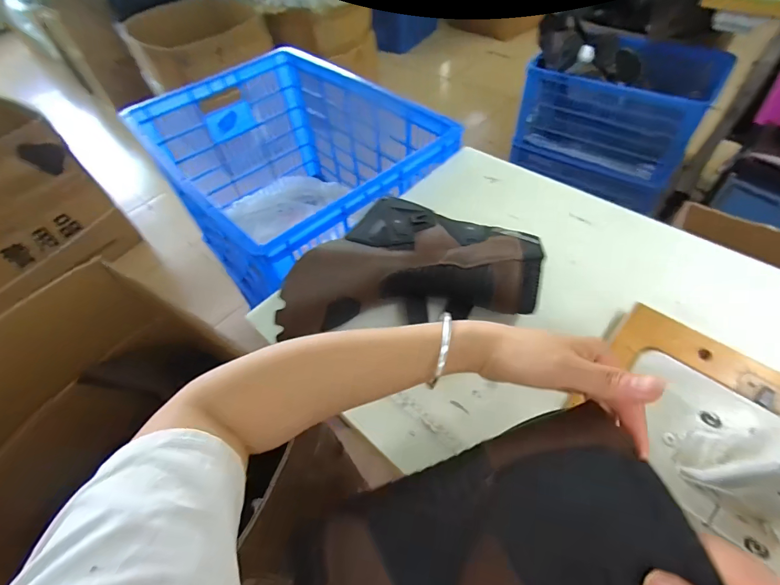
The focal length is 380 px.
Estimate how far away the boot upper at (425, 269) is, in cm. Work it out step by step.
Endpoints: (281, 284), (544, 255)
Real size ≈ 35.2 cm
Size in the image = √((544 - 281)² + (284 - 255)²) = 265 px
Depth = focal length · real size / size in the image = 380 · 35.2 / 265 = 50.5 cm
